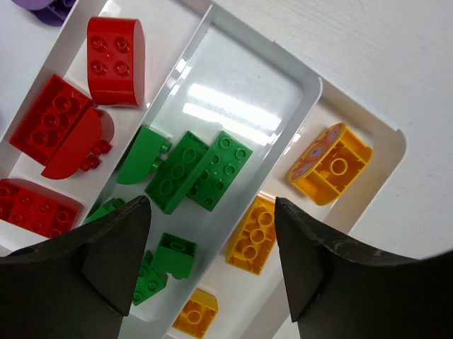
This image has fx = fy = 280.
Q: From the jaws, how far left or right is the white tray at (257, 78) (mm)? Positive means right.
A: 35
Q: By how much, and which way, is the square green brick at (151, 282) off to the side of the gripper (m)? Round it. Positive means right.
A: -0.05
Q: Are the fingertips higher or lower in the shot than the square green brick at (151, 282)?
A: higher
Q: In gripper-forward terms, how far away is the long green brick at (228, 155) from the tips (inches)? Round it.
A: 3
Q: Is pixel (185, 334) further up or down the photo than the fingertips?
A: down
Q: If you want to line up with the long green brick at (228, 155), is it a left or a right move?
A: right
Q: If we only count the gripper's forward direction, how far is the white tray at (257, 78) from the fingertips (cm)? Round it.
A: 13
